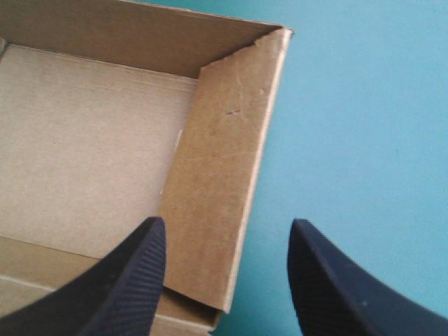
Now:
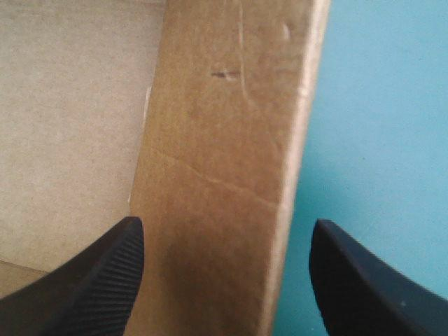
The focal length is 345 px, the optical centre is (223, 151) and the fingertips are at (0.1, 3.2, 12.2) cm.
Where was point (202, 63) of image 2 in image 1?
[219, 110]
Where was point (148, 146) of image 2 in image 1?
[179, 159]
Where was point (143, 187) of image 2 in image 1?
[175, 180]
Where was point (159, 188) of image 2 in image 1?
[187, 175]
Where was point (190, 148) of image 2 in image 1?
[210, 148]
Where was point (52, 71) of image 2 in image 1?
[112, 122]
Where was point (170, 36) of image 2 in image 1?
[198, 103]
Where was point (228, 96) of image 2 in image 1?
[234, 120]
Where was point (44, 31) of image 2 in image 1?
[111, 100]
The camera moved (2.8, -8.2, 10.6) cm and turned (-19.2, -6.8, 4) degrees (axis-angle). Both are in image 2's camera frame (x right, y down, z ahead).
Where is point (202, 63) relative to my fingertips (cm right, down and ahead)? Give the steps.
In image 1: (219, 110)
Lens distortion: small
Without the rotation = (219, 110) rotated by (19.2, 6.8, -4) degrees = (255, -19)
Disparity in y = -19 - 63 = -82 px
Pixels from centre = -19 - 151 = -170 px
Depth = (focal length * move down - pixels from centre * move ahead) / disparity = (345 * (-8.2) - (-170) * 10.6) / (-82) = (-2829 - (-1802)) / (-82) = -1027 / (-82) = 12.5 cm
Right of the camera = (x - centre x) * depth / focal length = (202 - 223) * 12.5 / 345 = -0.8 cm
Down from the camera = (y - centre y) * depth / focal length = (63 - 151) * 12.5 / 345 = -3.2 cm
From the fingertips = (right, down, depth) - fingertips = (-0.8, -3.2, 12.5) - (0.1, 3.2, 12.2) = (-0.9, -6.4, 0.3) cm
Would closing now pinch that exact spot? no
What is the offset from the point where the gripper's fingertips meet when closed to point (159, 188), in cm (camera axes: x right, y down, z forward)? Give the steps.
In image 1: (187, 175)
Lens distortion: small
Without the rotation = (187, 175) rotated by (19.2, 6.8, -4) degrees = (226, 58)
Disparity in y = 58 - 188 = -130 px
Pixels from centre = 58 - 151 = -93 px
Depth = (focal length * move down - pixels from centre * move ahead) / disparity = (345 * (-8.2) - (-93) * 10.6) / (-130) = (-2829 - (-985.8)) / (-130) = -1843.2 / (-130) = 14.2 cm
Right of the camera = (x - centre x) * depth / focal length = (159 - 223) * 14.2 / 345 = -2.6 cm
Down from the camera = (y - centre y) * depth / focal length = (188 - 151) * 14.2 / 345 = 1.5 cm
From the fingertips = (right, down, depth) - fingertips = (-2.6, 1.5, 14.2) - (0.1, 3.2, 12.2) = (-2.7, -1.7, 2.0) cm
Would closing now pinch that exact spot? no
